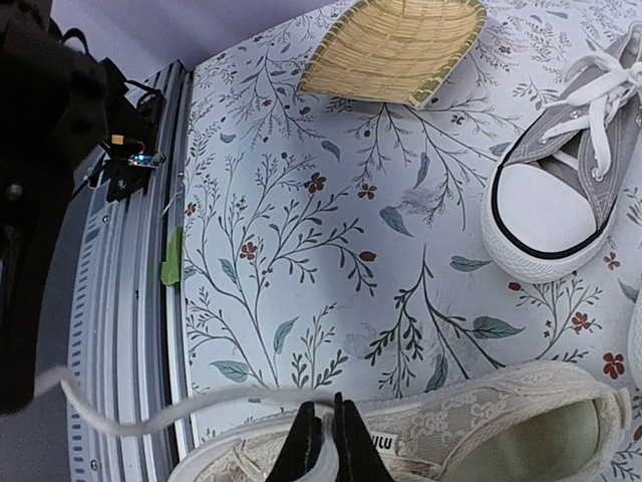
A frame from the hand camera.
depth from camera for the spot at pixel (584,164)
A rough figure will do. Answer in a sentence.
It's about 16 cm away.
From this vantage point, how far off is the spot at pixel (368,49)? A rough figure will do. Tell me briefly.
33 cm from the camera.
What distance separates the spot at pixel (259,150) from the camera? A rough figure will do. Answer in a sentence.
The spot at pixel (259,150) sits about 32 cm away.
